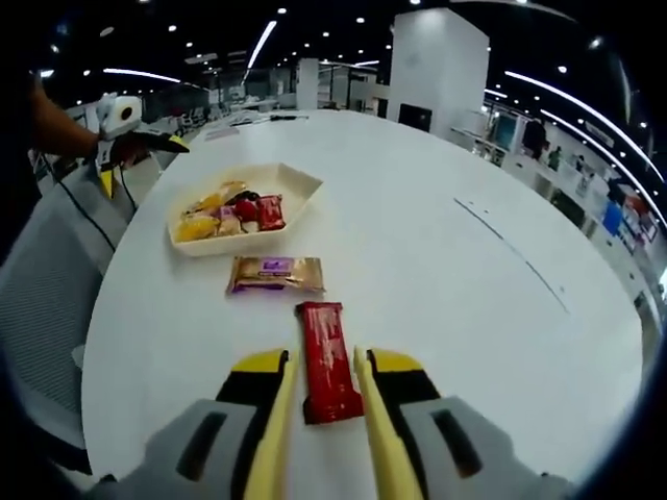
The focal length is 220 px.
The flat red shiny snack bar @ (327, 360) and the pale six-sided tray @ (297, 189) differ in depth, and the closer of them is the flat red shiny snack bar.
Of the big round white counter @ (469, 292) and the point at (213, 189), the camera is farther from the point at (213, 189).
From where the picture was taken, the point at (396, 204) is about 31.4 cm away.
